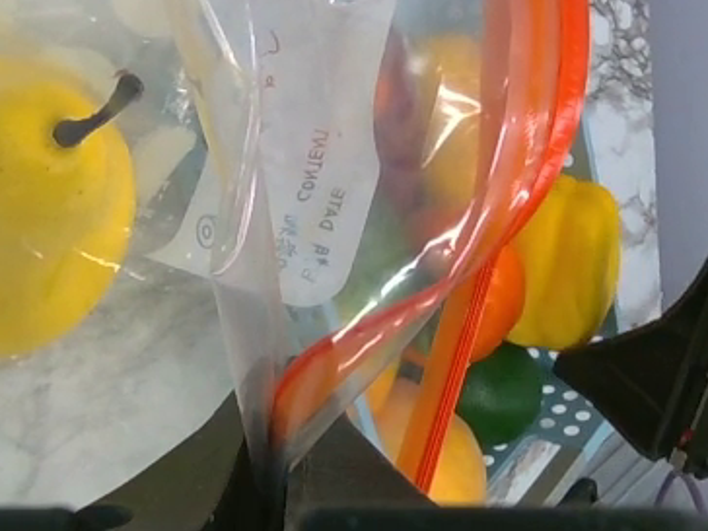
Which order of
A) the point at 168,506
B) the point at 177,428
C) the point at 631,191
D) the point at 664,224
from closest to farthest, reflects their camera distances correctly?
the point at 168,506 < the point at 177,428 < the point at 631,191 < the point at 664,224

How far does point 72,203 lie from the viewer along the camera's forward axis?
0.720ft

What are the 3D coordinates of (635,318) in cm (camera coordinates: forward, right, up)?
(67.3, 24.4, -4.6)

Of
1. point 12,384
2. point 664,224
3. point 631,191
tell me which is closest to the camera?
point 12,384

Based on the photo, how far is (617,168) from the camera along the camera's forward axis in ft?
2.055

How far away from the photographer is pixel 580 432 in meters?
0.450

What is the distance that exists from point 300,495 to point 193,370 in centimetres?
27.1

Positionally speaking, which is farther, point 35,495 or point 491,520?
point 35,495

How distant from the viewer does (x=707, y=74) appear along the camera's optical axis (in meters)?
0.662

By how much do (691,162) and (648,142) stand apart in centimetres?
5.3

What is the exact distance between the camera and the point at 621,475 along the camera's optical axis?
2.201ft

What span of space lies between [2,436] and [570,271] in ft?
0.922

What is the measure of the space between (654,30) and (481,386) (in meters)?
0.424

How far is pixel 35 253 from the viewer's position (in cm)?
21.6

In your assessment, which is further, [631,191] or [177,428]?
[631,191]

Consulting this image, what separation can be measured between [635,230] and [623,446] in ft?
0.619

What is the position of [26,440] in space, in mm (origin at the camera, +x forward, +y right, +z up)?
(288, -127, -68)

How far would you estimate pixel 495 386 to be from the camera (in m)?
0.415

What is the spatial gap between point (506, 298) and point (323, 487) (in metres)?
0.309

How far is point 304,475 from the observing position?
0.284 ft

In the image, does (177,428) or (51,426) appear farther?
(177,428)

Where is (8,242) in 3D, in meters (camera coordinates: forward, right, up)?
(0.210, -0.097, 0.007)

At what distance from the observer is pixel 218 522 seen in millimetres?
71
